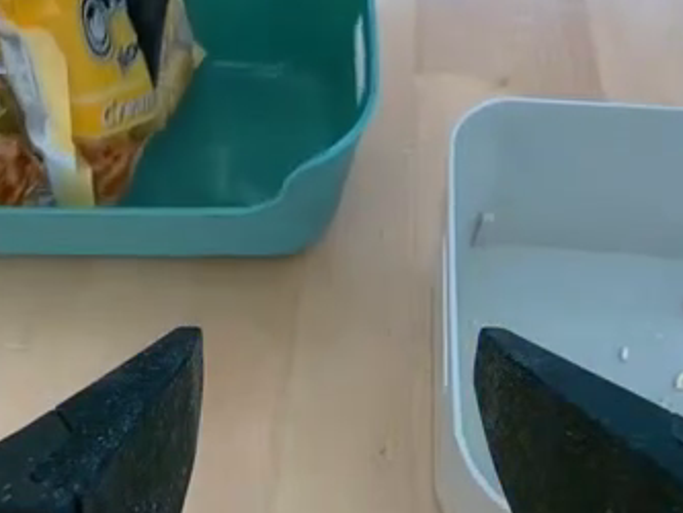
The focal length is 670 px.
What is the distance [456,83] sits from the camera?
1.156 ft

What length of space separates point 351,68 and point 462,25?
0.308 feet

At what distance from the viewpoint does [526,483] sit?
0.299 feet

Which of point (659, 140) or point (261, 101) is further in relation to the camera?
point (261, 101)

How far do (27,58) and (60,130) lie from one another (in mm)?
28

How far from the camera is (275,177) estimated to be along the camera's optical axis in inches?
12.17

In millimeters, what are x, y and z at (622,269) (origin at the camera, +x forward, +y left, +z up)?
(296, -118, -5)

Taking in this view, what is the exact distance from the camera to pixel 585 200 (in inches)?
10.72

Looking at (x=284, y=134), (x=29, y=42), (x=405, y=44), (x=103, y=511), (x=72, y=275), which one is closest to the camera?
(x=103, y=511)

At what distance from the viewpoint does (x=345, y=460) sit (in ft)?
0.81

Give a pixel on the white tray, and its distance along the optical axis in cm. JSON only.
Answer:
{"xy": [679, 212], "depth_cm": 27.5}

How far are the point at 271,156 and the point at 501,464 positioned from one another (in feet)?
0.78

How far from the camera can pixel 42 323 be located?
0.27 m

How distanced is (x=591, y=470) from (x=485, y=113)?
0.577 feet

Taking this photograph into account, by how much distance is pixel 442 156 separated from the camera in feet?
1.07

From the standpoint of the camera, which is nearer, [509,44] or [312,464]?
[312,464]

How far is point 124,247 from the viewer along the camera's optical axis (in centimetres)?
26.2

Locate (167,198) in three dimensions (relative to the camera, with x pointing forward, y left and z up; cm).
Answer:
(30.0, 8.1, 2.7)
